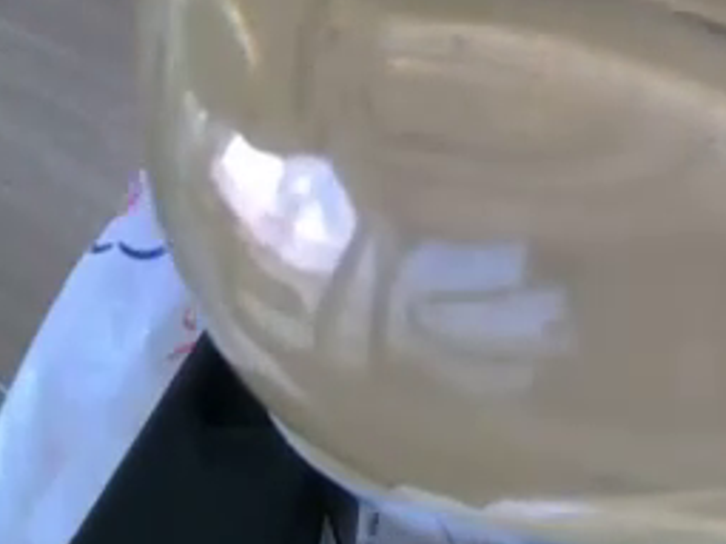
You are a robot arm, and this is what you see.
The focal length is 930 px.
The distance separating the surface at (55, 78) and the surface at (115, 64) is roughly 1.3 inches.
The range from the camera to the surface at (41, 465) is 7.6 inches.
Given the surface at (72, 374) and the surface at (55, 78), the farther one from the lens is the surface at (55, 78).
Taking depth into account, the surface at (86, 317) and the surface at (72, 374) are 0.4 inches apart.
The range offset of the surface at (115, 64) beyond the surface at (86, 317) is 10.2 inches.
